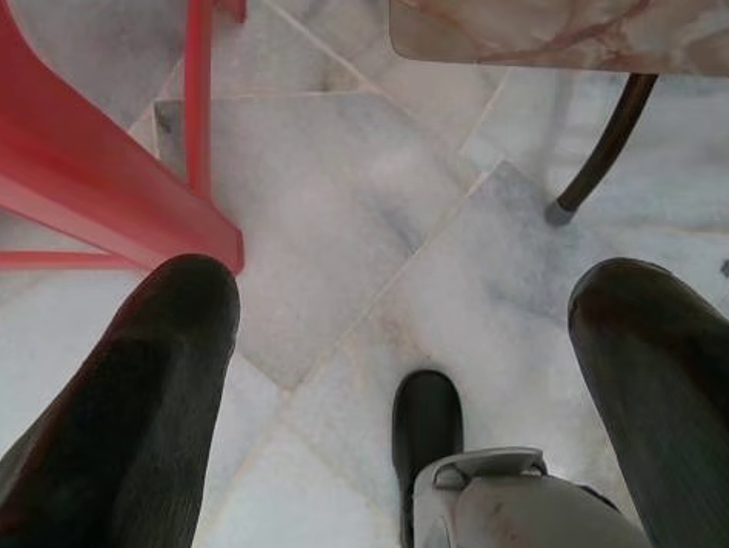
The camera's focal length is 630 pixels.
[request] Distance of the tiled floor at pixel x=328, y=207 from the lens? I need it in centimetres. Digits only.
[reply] 66.6
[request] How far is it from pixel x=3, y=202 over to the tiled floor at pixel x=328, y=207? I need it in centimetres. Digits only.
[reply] 36.3
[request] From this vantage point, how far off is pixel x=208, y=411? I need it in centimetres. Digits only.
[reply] 8.9
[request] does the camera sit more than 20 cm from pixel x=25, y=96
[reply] yes
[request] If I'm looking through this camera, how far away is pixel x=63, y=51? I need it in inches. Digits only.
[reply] 27.2
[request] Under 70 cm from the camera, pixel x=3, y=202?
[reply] yes
